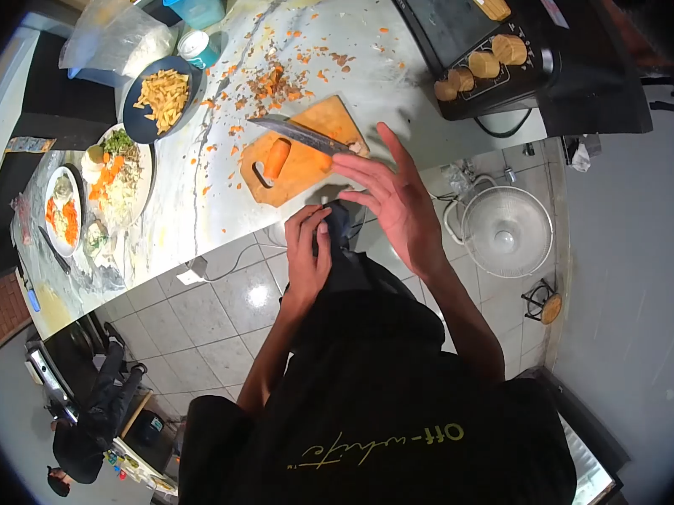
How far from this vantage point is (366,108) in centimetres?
44.3

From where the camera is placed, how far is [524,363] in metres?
1.834

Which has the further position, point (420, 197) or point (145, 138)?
point (145, 138)

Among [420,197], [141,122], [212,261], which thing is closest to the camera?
[420,197]

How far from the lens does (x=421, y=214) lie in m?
0.234

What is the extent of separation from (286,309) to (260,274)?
3.821 ft

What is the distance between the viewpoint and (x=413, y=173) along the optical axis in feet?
0.791

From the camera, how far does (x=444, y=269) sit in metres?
0.263

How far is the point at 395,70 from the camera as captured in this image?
422 millimetres

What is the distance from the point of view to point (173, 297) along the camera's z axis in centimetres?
151.8

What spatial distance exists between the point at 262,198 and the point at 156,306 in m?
1.631

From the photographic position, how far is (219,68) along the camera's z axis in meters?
0.399

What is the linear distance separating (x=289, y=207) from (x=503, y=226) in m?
1.115

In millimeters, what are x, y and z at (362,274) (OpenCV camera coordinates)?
(58, 51, 596)

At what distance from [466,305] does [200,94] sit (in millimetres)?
612

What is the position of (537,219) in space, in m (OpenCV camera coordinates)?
(0.980, -0.162, 0.981)

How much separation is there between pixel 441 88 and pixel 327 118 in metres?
0.220

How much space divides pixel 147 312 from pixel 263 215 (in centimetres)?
171.7

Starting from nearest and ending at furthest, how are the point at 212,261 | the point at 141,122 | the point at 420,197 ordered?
the point at 420,197 < the point at 141,122 < the point at 212,261

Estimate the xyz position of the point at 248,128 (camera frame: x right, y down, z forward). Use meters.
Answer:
(-0.176, -0.243, 0.445)

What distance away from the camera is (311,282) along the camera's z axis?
402mm

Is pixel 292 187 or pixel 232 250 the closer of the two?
pixel 292 187
